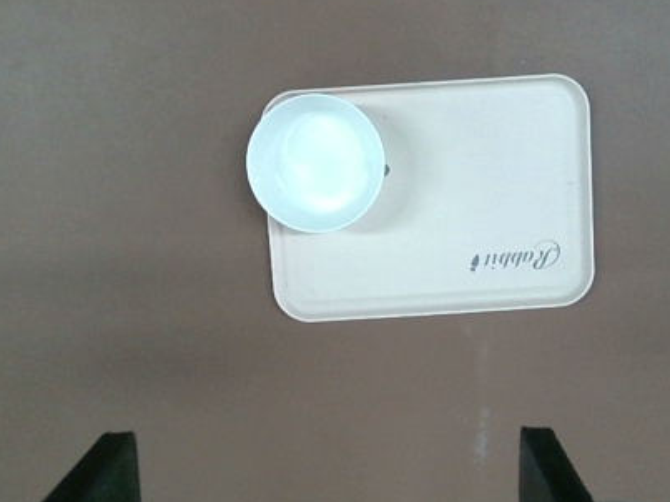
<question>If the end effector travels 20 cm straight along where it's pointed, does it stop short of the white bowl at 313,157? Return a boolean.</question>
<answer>True</answer>
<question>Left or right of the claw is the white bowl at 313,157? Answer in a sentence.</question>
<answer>With the gripper as reference, the white bowl at 313,157 sits to the left.</answer>
